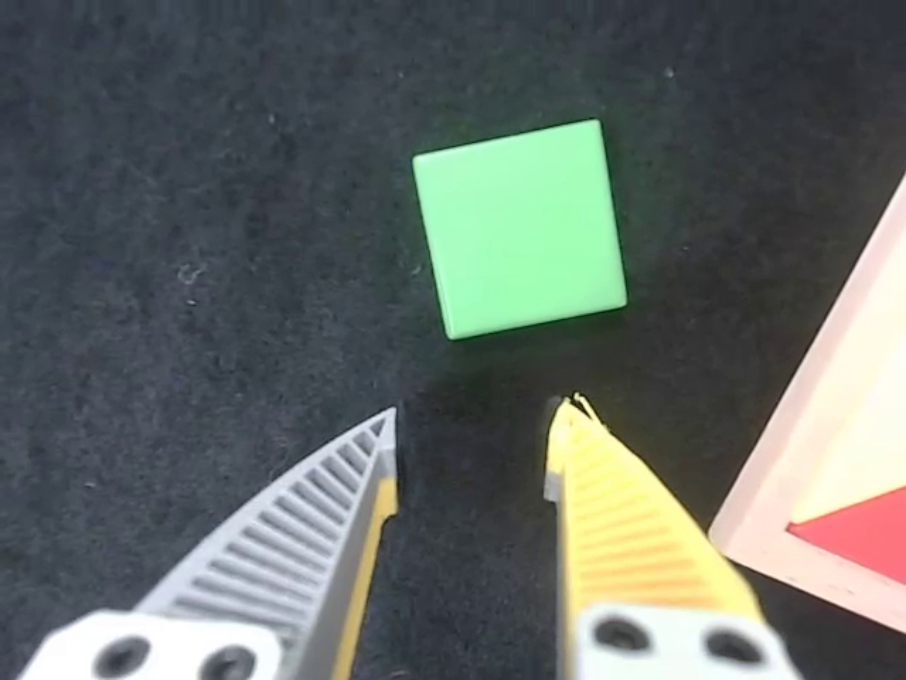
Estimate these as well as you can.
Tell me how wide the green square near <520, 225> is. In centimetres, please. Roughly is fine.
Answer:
Around 4 cm.
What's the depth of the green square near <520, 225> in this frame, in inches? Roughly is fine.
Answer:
Around 5 in.
